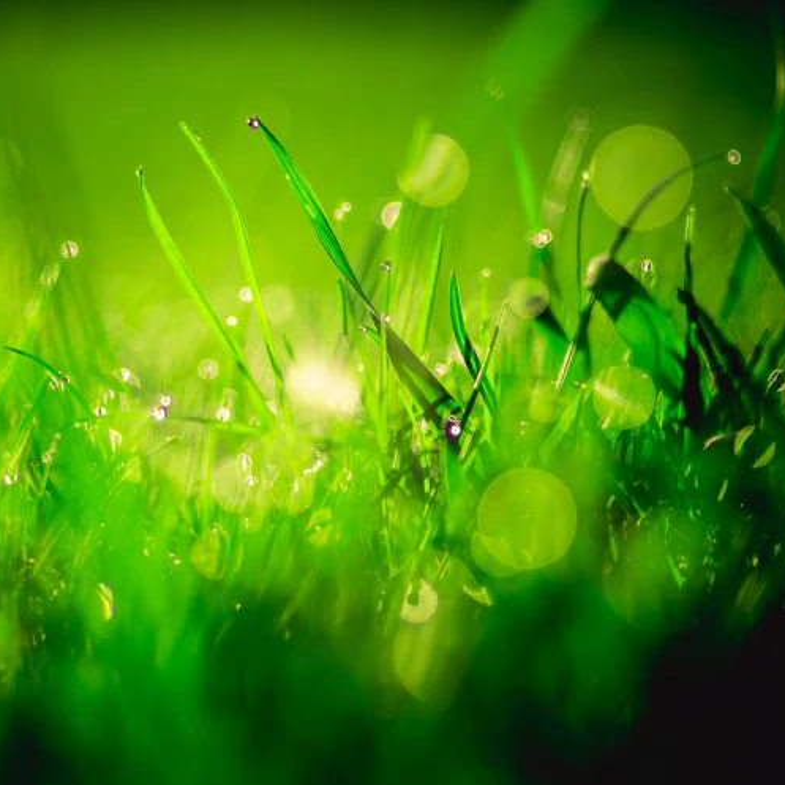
How far away from the viewer does the curved grass blade at (763,161) sit? Reply in plain English.
About 0.132 m.
